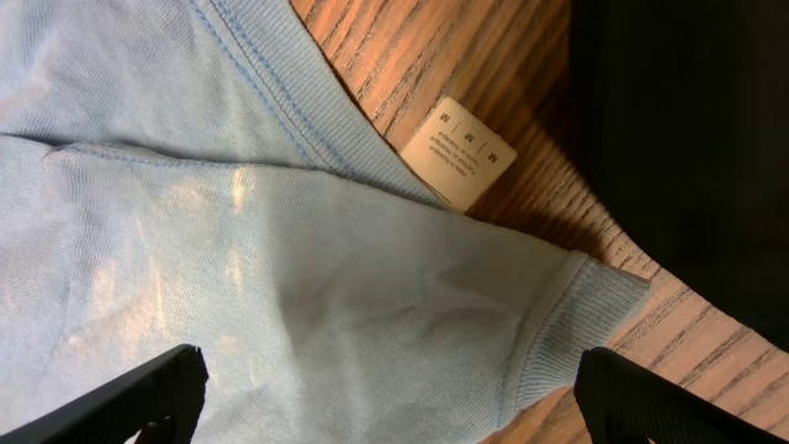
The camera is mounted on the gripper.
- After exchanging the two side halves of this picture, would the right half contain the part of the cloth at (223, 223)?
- Yes.
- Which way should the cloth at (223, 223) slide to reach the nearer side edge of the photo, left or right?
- Left.
